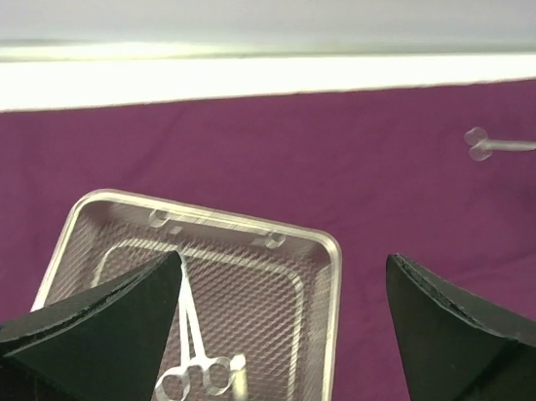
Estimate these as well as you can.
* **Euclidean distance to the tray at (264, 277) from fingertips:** 0.27 m
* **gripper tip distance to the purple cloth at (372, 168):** 0.39 m
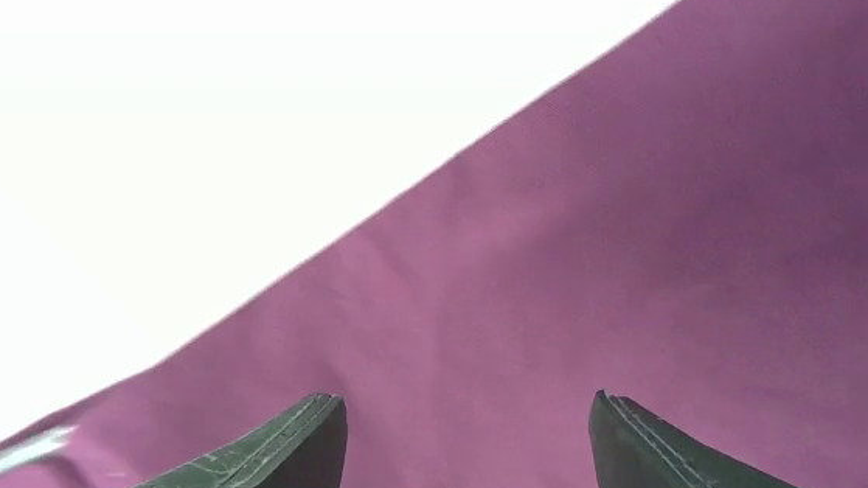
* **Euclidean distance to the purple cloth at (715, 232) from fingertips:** 0.09 m
